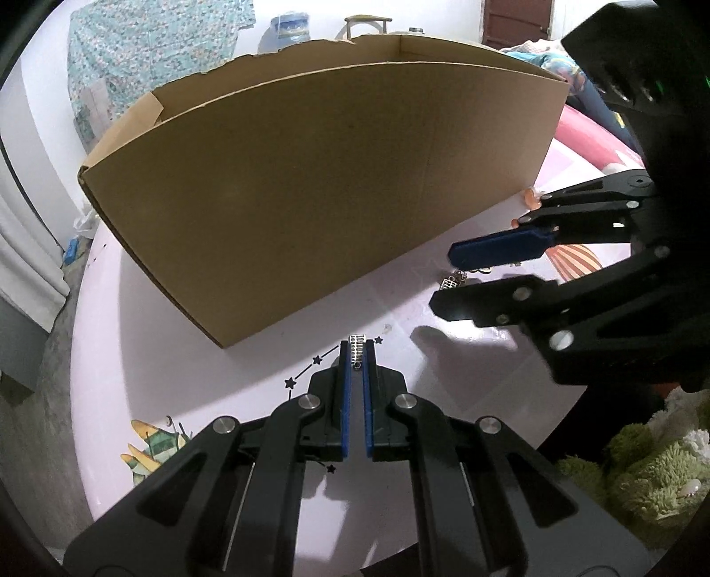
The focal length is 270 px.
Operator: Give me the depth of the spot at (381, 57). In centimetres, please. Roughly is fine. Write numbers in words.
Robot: twenty-five centimetres
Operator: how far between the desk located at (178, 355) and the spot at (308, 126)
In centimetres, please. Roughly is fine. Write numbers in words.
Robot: fourteen centimetres
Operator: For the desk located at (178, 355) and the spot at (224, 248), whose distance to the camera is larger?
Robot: the desk located at (178, 355)
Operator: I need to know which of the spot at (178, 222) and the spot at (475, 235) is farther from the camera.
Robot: the spot at (475, 235)
